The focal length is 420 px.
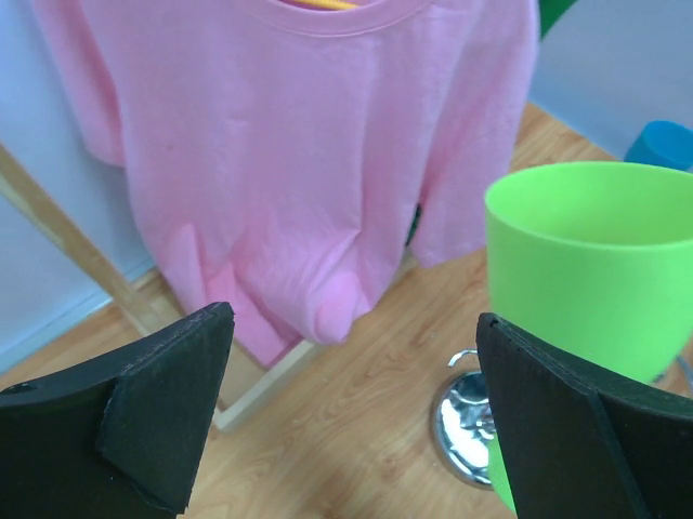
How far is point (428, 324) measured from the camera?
0.618 metres

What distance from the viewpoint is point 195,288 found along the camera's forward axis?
0.565 meters

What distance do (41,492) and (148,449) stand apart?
2.8cm

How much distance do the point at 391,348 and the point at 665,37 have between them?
26.43 inches

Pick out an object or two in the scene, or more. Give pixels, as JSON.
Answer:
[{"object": "shiny chrome wire glass rack", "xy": [466, 427]}]

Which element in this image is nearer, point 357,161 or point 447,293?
point 357,161

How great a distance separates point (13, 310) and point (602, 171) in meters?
0.668

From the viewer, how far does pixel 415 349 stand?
1.966ft

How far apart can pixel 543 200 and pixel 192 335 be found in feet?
0.496

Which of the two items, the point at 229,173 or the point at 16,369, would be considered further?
the point at 16,369

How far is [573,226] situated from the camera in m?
0.189

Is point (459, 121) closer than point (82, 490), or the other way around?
point (82, 490)

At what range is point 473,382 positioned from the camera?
0.561 m

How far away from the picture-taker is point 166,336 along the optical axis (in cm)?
10.9

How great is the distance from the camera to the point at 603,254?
0.420 ft

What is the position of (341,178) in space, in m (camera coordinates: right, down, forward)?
(-0.012, -0.086, 0.430)

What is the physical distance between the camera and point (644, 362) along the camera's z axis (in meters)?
0.148

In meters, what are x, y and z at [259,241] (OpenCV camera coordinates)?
(-0.127, -0.029, 0.572)
